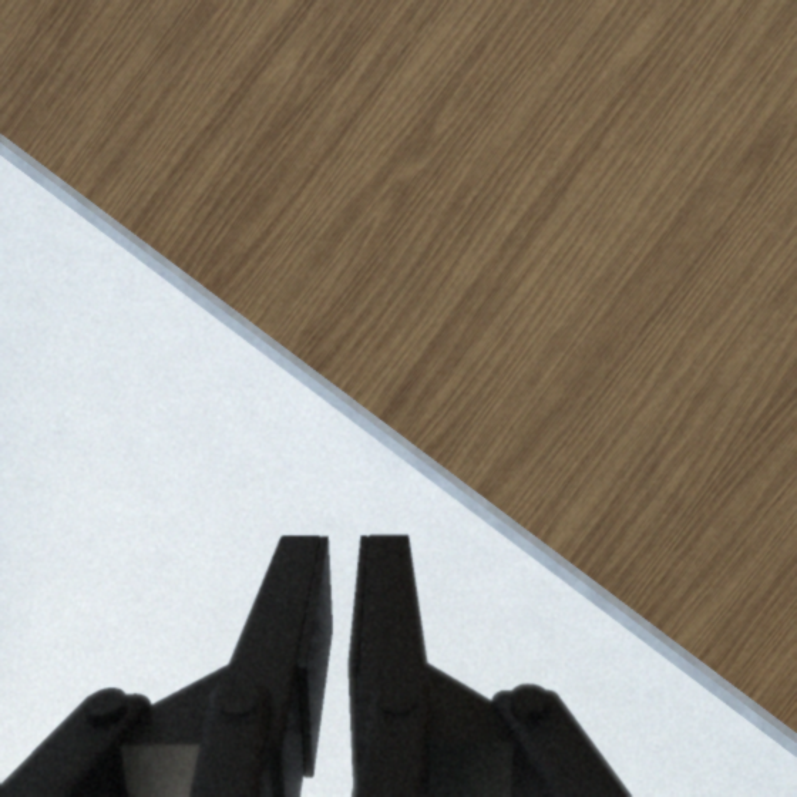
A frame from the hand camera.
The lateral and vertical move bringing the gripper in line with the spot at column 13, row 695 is 70 mm to the left and 37 mm down.
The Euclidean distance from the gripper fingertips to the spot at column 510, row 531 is 38 mm.
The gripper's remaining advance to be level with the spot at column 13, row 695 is 17 mm.
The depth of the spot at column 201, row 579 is 159 mm.
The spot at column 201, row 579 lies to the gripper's left.
